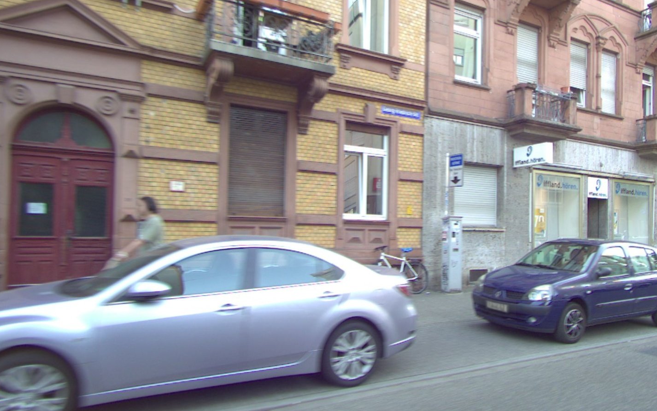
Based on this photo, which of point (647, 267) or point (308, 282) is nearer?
point (308, 282)

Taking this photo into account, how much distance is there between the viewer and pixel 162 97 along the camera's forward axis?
845 centimetres

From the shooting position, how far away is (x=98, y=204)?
8210mm

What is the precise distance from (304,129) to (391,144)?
2173 millimetres

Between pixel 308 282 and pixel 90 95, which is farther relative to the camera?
pixel 90 95

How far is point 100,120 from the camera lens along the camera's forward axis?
8.08m

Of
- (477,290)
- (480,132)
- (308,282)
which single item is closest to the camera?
(308,282)

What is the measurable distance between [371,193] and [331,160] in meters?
2.70

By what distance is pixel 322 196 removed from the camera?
9709mm

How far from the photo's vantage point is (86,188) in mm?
8215

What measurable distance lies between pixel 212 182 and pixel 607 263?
23.3ft

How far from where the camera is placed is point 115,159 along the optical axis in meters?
8.11

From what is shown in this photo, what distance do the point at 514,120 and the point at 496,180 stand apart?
1.58 m

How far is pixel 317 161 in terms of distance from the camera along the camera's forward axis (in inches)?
380

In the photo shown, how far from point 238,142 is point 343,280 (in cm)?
531

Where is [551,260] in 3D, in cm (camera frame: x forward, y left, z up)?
(808, -411, -97)

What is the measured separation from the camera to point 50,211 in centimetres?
795

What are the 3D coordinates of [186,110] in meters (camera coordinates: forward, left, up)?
(8.61, 2.59, 1.68)

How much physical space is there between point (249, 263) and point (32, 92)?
5.69 meters

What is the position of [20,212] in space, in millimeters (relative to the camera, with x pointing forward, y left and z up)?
(7798, 5012, -114)

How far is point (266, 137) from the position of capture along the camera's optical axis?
942 centimetres

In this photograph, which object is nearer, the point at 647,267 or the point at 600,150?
the point at 647,267

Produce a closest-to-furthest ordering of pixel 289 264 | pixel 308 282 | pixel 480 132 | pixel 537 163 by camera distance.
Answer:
pixel 308 282 < pixel 289 264 < pixel 480 132 < pixel 537 163
